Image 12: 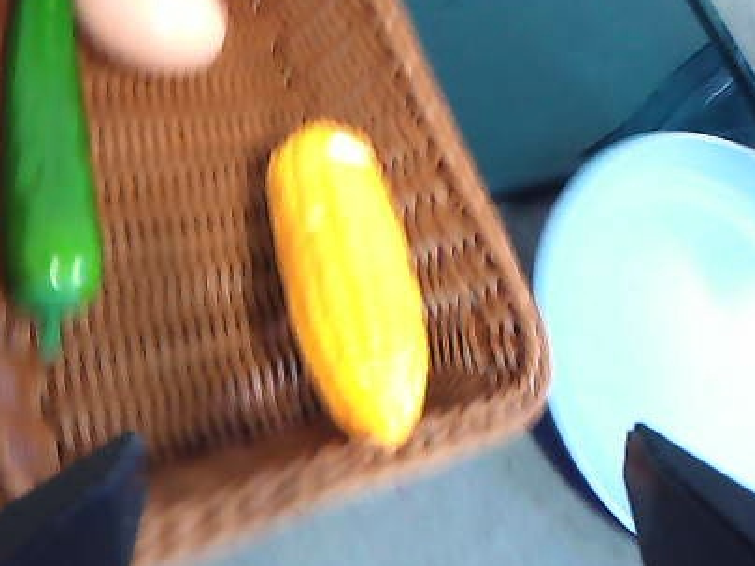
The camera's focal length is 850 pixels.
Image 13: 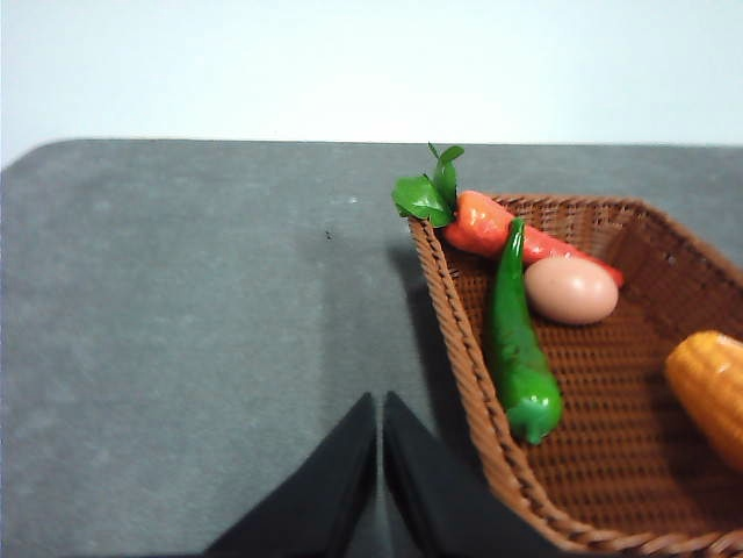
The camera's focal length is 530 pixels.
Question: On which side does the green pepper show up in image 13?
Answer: right

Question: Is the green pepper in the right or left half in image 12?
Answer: left

